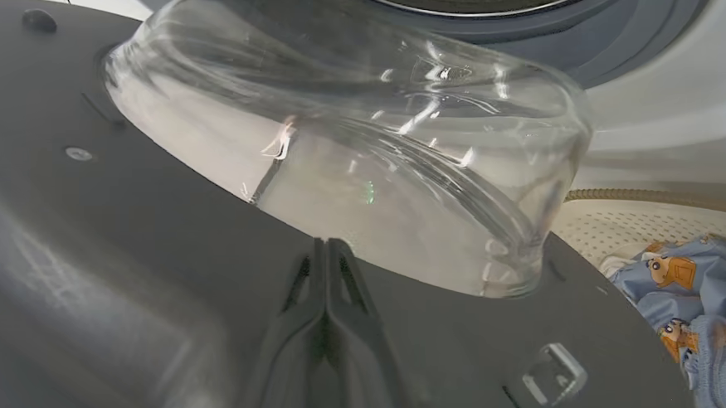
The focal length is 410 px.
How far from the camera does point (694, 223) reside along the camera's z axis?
44.7cm

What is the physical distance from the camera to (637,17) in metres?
0.22

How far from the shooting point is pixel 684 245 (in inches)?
18.36

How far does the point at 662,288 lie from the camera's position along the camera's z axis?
45.9 centimetres

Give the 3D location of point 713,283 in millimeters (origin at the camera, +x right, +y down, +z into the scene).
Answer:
(331, 75, 421)

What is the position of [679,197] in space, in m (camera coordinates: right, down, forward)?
(0.293, -0.006, 0.410)

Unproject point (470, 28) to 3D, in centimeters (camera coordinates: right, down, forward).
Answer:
(10.5, -17.2, 40.6)

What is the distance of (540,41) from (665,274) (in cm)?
29.1

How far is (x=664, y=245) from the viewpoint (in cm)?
49.6

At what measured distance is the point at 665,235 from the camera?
0.50 metres

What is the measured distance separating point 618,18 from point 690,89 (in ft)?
0.21

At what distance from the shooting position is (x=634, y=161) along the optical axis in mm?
398

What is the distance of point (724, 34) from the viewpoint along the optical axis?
21.9 centimetres

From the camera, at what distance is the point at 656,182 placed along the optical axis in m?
0.43
